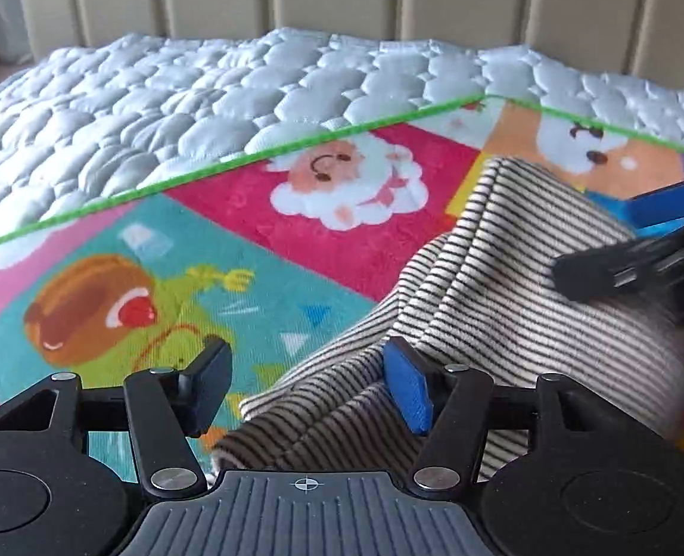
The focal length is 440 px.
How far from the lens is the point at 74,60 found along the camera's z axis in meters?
0.58

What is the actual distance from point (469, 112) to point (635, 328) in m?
0.32

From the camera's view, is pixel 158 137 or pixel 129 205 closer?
pixel 129 205

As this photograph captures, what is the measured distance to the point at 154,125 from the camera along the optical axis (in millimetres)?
402

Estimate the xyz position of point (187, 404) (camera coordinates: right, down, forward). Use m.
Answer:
(-0.036, 0.030, 0.098)

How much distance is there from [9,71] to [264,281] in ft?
4.38

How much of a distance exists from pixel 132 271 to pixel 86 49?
2.005 feet

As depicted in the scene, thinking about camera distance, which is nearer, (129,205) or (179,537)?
(179,537)

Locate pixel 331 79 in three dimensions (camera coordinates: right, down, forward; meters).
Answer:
(-0.009, -0.225, 0.474)

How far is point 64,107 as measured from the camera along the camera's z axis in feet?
1.46

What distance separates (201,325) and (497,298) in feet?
0.52

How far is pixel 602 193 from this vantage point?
32.7 centimetres

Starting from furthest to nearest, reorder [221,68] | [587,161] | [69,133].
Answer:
[221,68] > [69,133] > [587,161]

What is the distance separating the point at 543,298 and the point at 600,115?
40.9 centimetres

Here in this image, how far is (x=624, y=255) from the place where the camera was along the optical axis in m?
0.14

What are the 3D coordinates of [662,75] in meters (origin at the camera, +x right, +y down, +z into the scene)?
(0.512, -0.297, 0.511)

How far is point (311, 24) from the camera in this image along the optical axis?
579 millimetres

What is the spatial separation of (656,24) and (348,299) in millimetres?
637

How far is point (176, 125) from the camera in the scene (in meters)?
0.40

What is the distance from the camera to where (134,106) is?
1.444 ft

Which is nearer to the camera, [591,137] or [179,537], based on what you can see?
[179,537]

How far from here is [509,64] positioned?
0.51 m

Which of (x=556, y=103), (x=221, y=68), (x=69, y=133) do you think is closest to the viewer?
(x=69, y=133)
